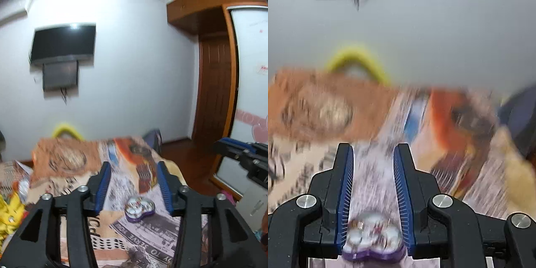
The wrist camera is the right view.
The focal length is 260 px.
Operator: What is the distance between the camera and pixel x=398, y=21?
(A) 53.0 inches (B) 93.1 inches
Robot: (A) 53.0 inches
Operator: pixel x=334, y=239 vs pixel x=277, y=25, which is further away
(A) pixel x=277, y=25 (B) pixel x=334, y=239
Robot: (A) pixel x=277, y=25
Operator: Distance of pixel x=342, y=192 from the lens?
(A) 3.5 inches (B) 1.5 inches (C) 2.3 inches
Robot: (A) 3.5 inches
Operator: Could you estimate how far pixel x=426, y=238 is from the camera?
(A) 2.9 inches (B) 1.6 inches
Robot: (A) 2.9 inches
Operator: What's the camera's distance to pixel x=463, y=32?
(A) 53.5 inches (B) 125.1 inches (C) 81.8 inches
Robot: (A) 53.5 inches
